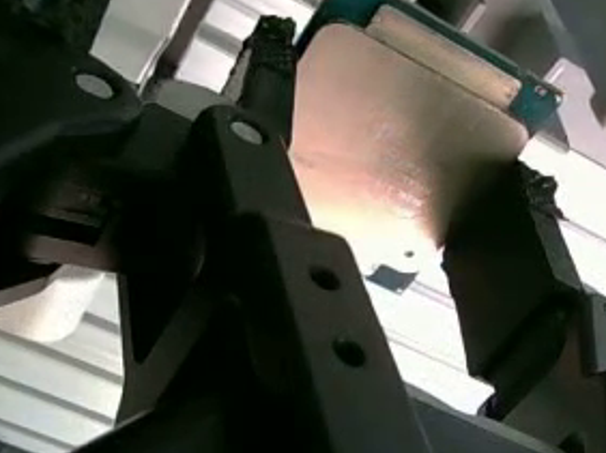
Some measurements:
The estimated depth of point (531, 325) from the camera is 13 centimeters.
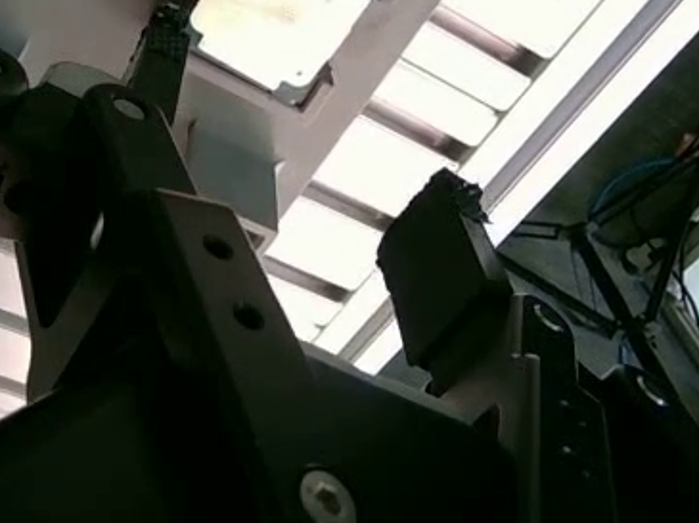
The estimated depth of point (657, 412) from the camera is 12 centimeters.
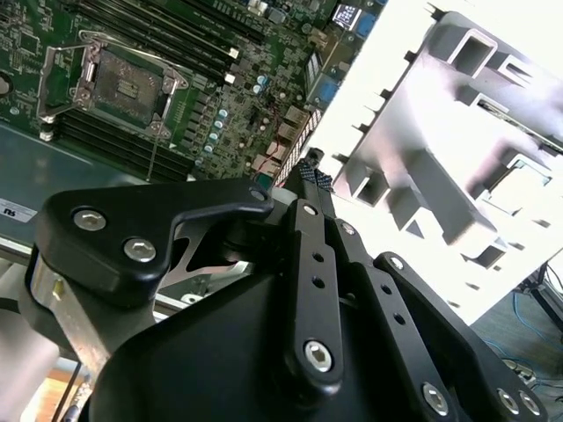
The estimated depth of point (439, 158) from the camera is 38 centimeters.
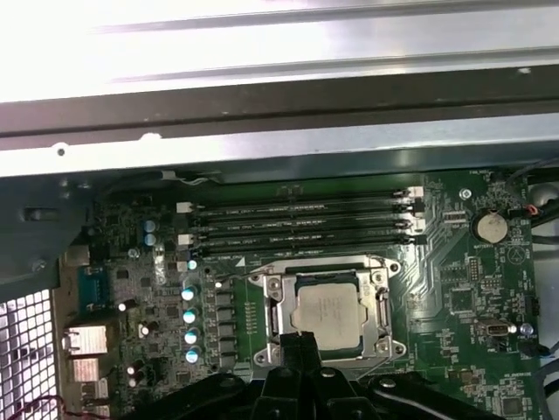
The estimated depth of point (337, 24) from the camera is 26 centimeters.
